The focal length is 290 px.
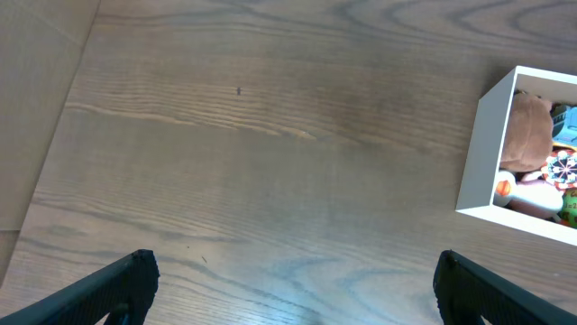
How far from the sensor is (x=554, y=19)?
477 millimetres

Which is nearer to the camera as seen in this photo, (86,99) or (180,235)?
(180,235)

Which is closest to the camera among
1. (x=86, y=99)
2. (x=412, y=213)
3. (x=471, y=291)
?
(x=471, y=291)

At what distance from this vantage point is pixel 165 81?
0.560m

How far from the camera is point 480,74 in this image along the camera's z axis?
1.558ft

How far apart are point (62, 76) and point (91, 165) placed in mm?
197

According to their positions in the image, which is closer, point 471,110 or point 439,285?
point 439,285

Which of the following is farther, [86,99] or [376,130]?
[86,99]

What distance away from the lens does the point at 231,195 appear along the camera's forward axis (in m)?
0.490

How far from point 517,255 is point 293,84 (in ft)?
1.413

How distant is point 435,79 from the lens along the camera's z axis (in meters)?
0.484

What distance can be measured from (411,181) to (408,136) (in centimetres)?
7.3

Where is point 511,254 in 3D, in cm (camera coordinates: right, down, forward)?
(31.5, 13.0, 41.2)

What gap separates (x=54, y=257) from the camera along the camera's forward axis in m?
0.512

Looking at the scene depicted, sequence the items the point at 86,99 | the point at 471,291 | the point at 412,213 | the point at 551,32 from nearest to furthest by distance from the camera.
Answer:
1. the point at 471,291
2. the point at 412,213
3. the point at 551,32
4. the point at 86,99

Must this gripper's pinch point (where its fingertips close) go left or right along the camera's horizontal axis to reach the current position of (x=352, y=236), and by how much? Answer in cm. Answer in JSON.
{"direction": "right", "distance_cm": 9.5}

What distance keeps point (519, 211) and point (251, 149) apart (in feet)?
1.316

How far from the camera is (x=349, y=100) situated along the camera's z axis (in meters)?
0.497

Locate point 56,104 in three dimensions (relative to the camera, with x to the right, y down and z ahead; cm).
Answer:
(-46.2, -11.5, 57.1)

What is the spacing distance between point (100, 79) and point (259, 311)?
1.754 ft

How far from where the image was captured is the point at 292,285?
44.4cm

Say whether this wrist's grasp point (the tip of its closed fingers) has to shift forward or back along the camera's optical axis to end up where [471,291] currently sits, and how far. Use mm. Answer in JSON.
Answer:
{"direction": "back", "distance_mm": 17}

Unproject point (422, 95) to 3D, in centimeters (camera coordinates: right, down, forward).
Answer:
(21.8, -11.1, 48.1)

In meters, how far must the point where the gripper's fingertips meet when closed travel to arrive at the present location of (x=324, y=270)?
0.374

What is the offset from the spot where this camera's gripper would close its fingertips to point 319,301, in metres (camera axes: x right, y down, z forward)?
(0.044, 0.172, 0.339)

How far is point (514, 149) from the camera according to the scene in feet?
1.222

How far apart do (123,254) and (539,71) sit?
0.673 m
